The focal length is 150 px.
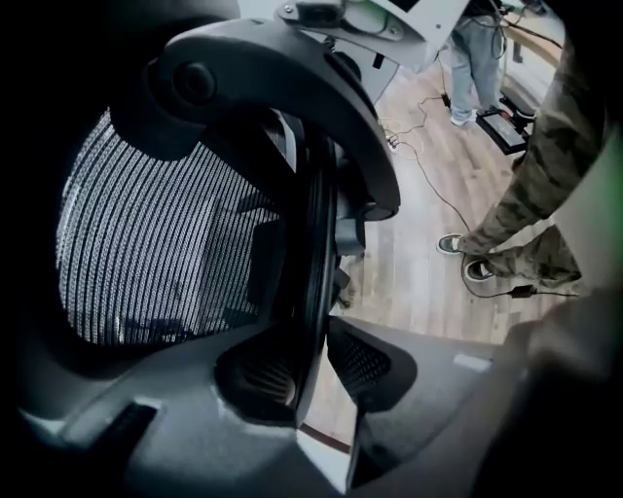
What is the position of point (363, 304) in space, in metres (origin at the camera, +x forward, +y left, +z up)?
(0.860, -0.324, -0.363)

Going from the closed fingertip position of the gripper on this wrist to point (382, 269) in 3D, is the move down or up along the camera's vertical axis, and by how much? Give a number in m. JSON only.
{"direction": "down", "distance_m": 0.085}

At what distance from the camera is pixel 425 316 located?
0.639 meters

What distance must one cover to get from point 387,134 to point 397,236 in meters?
0.850

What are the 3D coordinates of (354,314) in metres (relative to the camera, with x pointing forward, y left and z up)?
(0.878, -0.276, -0.436)

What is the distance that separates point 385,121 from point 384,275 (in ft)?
4.194

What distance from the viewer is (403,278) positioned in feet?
2.479

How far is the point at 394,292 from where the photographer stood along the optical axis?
769mm

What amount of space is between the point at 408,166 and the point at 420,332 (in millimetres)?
1040

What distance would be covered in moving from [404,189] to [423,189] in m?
0.124

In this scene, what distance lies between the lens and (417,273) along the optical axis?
2.351 ft

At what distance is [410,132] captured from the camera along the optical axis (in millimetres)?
828

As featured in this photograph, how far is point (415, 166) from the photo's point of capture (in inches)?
31.45

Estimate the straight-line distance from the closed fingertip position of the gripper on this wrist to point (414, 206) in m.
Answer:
0.965

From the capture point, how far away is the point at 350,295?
3.023ft

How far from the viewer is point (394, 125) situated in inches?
35.46

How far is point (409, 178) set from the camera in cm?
81.8

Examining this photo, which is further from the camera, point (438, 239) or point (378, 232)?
point (378, 232)

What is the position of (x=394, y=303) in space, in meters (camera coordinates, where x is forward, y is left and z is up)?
(0.755, -0.479, -0.330)

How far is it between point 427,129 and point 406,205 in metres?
0.686

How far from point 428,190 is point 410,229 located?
0.285 m

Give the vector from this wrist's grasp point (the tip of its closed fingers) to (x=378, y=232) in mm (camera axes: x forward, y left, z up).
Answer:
(784, -417, 145)
